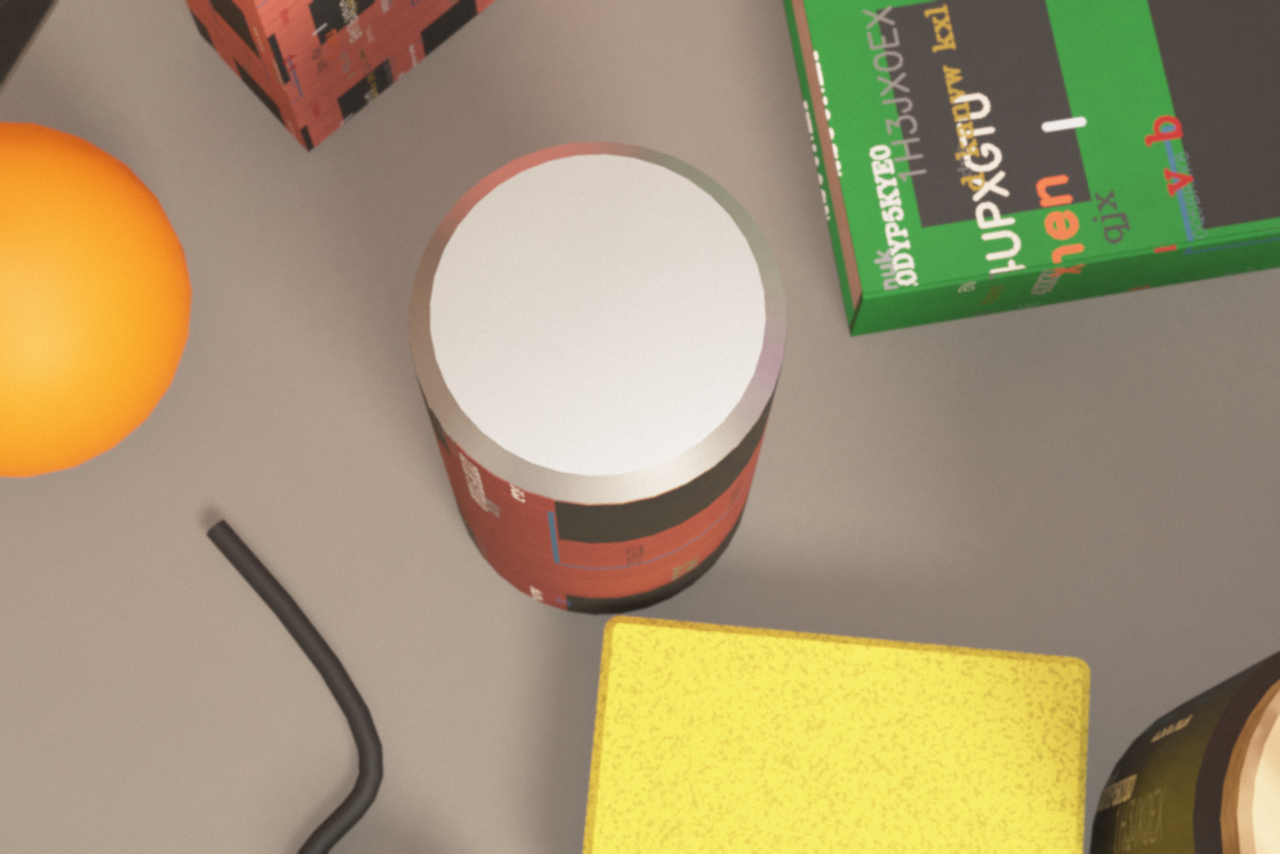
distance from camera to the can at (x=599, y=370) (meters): 0.394
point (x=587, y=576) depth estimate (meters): 0.458
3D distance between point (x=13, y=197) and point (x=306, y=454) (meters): 0.092
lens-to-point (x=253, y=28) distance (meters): 0.474
